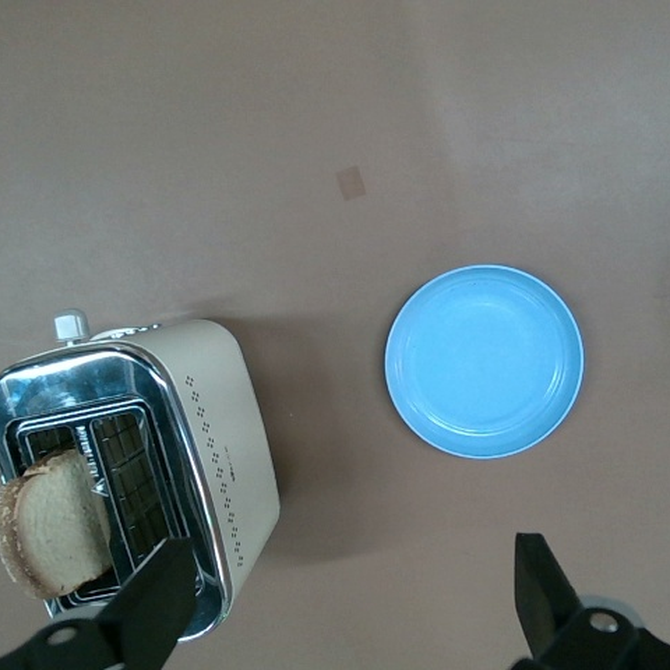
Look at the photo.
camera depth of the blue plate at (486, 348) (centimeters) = 55.4
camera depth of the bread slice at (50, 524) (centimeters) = 38.8
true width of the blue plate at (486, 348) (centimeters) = 19.8
